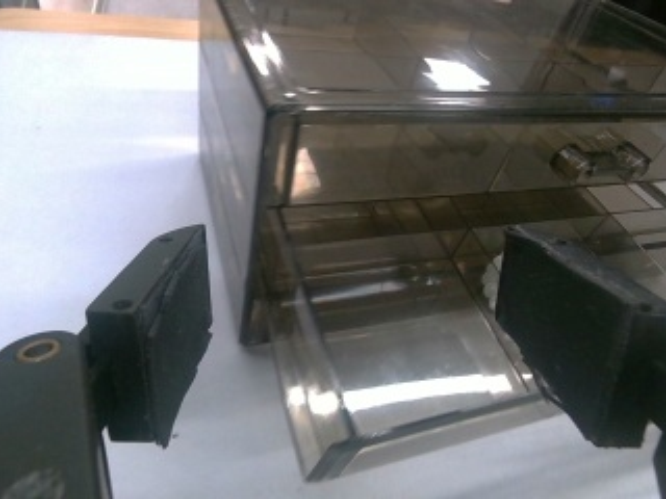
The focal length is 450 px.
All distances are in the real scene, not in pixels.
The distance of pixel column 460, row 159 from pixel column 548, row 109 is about 3 cm.
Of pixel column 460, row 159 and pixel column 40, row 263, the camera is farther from pixel column 40, row 263.
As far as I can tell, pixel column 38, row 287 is 18 cm from the camera.
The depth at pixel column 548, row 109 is 14 cm.
